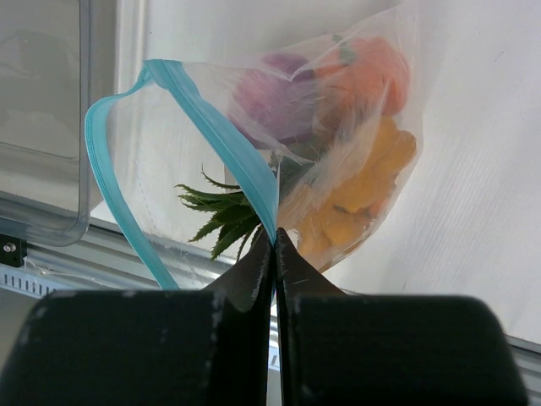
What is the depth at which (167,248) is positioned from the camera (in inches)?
16.89

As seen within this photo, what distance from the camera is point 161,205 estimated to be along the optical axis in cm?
41.2

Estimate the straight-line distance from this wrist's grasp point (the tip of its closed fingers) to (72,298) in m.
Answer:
0.116

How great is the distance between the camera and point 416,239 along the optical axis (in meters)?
0.388

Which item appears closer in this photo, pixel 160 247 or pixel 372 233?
pixel 372 233

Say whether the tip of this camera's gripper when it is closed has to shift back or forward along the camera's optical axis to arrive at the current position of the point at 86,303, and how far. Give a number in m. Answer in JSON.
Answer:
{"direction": "back", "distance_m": 0.114}

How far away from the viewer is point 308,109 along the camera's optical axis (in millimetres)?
296

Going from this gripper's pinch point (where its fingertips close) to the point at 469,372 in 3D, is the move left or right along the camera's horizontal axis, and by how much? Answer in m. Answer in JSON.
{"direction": "right", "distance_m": 0.020}

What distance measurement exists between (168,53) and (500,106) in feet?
1.163

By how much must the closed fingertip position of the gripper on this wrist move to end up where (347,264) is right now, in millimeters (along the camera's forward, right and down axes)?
(260, 95, 64)

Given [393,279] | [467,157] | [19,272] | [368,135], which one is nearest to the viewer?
[368,135]

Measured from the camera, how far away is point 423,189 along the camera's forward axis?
0.369 metres

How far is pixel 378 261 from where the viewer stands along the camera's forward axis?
1.322 feet

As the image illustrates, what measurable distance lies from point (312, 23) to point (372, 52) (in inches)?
2.84

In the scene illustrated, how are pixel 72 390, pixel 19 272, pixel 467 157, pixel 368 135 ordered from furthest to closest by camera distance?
pixel 19 272, pixel 467 157, pixel 368 135, pixel 72 390

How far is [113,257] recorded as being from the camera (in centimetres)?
44.9

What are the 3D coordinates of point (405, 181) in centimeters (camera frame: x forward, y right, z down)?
(36.5, 14.7, -1.9)

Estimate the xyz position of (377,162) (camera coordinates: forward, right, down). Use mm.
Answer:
(314, 99, -34)

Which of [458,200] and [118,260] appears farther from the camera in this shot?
[118,260]

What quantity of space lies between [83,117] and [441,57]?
40.6cm

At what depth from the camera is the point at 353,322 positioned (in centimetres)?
3.3

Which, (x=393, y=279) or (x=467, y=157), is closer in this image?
(x=467, y=157)

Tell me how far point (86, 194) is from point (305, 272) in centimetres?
37.7

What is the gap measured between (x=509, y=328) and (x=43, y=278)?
24.68 inches

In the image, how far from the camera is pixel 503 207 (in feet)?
1.189

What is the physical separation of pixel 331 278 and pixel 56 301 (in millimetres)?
404

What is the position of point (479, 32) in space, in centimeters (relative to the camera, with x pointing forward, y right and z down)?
(32.0, 20.2, -16.1)
